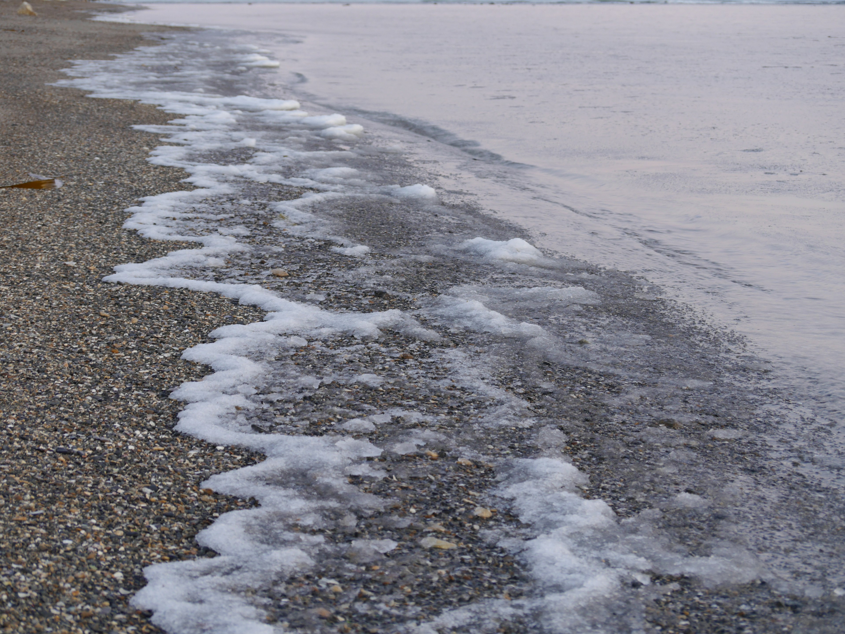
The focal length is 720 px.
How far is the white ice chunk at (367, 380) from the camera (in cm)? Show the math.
Opposite edges: (356, 376), (382, 383)
Actual span: about 14.1 cm
Apparent span = sqrt((382 - 356)^2 + (383 - 376)^2) = 27 px
Depth = focal length * actual span / apparent span = 720 * 14.1 / 27 = 376.0 cm
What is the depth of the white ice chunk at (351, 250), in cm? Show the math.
Opposite edges: (333, 251), (370, 248)
Actual span: about 28.2 cm
Apparent span = sqrt((370 - 333)^2 + (251 - 248)^2) = 37 px
Depth = focal length * actual span / apparent span = 720 * 28.2 / 37 = 548.8 cm
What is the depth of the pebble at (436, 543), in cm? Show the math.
Opposite edges: (419, 543), (456, 545)
Actual span: about 13.1 cm
Apparent span = sqrt((456 - 419)^2 + (545 - 543)^2) = 37 px
Depth = focal length * actual span / apparent span = 720 * 13.1 / 37 = 254.9 cm
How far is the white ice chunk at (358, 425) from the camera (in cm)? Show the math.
Opposite edges: (342, 424), (375, 427)
Actual span: about 14.8 cm
Apparent span = sqrt((375 - 342)^2 + (427 - 424)^2) = 33 px
Depth = focal length * actual span / apparent span = 720 * 14.8 / 33 = 322.9 cm
